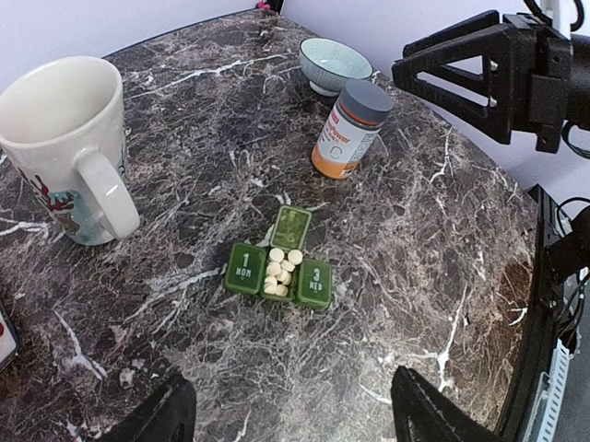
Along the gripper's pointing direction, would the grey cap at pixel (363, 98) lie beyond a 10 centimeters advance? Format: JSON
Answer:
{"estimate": true}
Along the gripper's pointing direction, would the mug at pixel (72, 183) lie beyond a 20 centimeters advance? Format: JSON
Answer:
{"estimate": false}
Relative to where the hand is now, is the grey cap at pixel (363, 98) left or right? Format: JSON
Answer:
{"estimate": "right"}
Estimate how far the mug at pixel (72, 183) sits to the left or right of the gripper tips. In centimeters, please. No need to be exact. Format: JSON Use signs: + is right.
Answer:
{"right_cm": -14}
